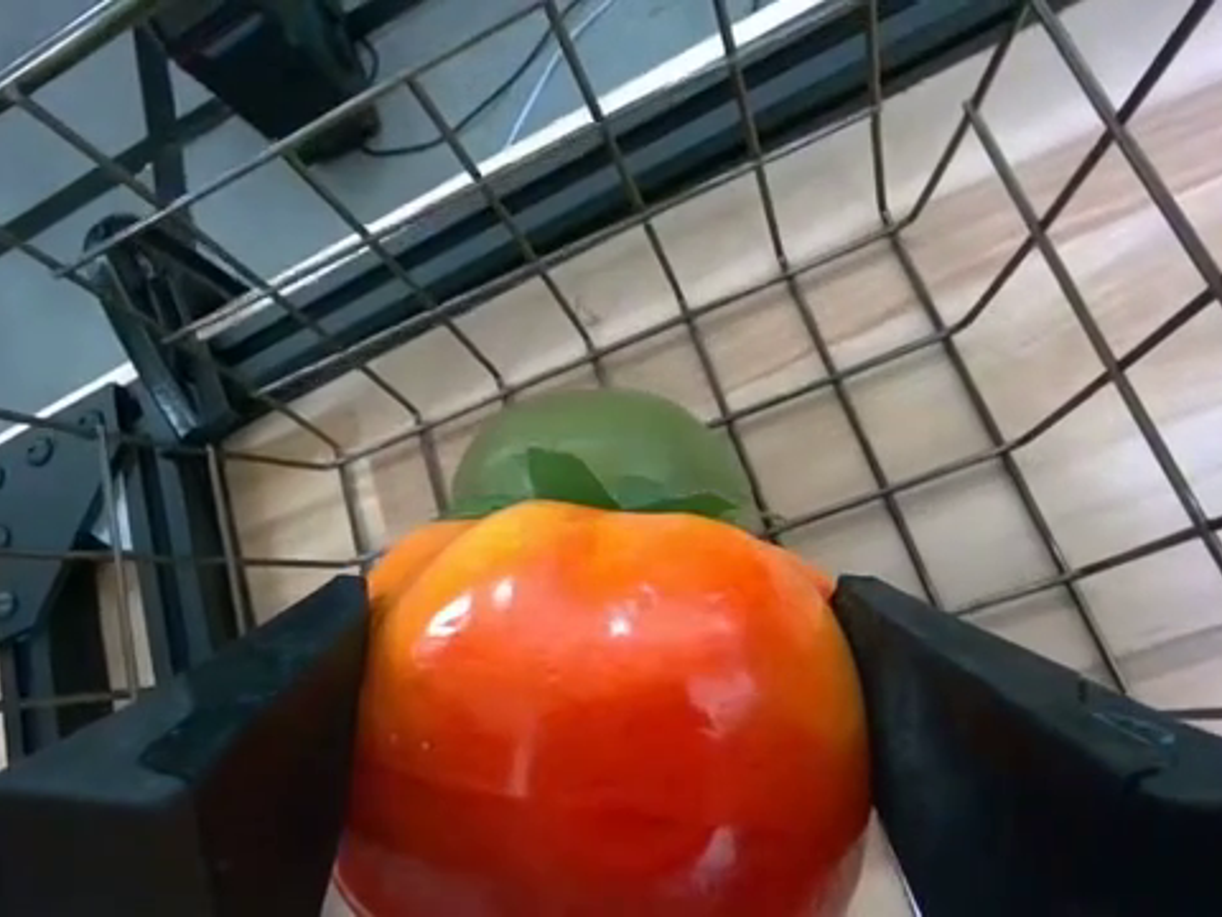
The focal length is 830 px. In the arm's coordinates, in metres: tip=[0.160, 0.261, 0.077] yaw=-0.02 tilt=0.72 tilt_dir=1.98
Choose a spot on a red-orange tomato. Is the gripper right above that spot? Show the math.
Red-orange tomato: at (609, 767)
Where the gripper would land: (605, 609)
Error right in the picture: about 0.006 m
Error up in the picture: about -0.019 m
Picture right, in the arm's axes = (cos(yaw), sin(yaw)) = (cos(-0.02), sin(-0.02)) = (1.000, -0.020)
Picture up, in the arm's axes = (-sin(yaw), cos(yaw)) = (0.020, 1.000)
Move = error right * picture right + error up * picture up = 0.006 * (1.000, -0.020) + (-0.019) * (0.020, 1.000) = (0.006, -0.019) m
New position = tip + move = (0.160, 0.261) + (0.006, -0.019) = (0.166, 0.242) m
Distance to move = sqrt(0.006^2 + (-0.019)^2) = 0.01992 m
Lined up (within 0.02 m)? 0.01992 < 0.02, so yes
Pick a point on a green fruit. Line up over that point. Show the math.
Green fruit: at (604, 447)
Where the gripper would land: (605, 609)
Error right in the picture: about -0.011 m
Error up in the picture: about 0.037 m
Picture right, in the arm's axes = (cos(yaw), sin(yaw)) = (cos(-0.02), sin(-0.02)) = (1.000, -0.020)
Picture up, in the arm's axes = (-sin(yaw), cos(yaw)) = (0.020, 1.000)
Move = error right * picture right + error up * picture up = -0.011 * (1.000, -0.020) + 0.037 * (0.020, 1.000) = (-0.010, 0.037) m
New position = tip + move = (0.160, 0.261) + (-0.010, 0.037) = (0.150, 0.298) m
Distance to move = sqrt((-0.010)^2 + 0.037^2) = 0.038 m
Already lined up (within 0.02 m)? 0.038 >= 0.02, so no
